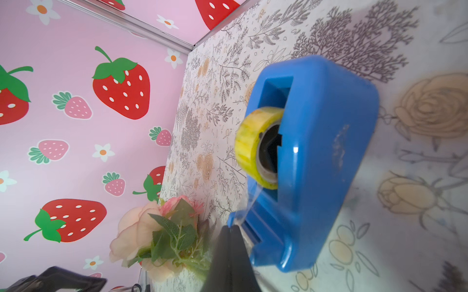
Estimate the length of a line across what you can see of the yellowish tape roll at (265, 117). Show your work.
Real size ≈ 3.8 cm
Edge pixels: (254, 179), (260, 108)
Size in the image = √((260 − 254)² + (179 − 108)²) = 71 px
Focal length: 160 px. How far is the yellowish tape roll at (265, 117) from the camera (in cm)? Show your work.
Distance from the camera = focal length × real size ÷ size in the image = 160 × 3.8 ÷ 71 = 8.6 cm
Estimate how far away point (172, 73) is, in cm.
61.4
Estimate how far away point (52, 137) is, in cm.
50.8
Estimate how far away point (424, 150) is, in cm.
7.4
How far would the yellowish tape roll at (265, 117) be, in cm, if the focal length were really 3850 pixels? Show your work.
Distance from the camera = focal length × real size ÷ size in the image = 3850 × 3.8 ÷ 71 = 206.1 cm
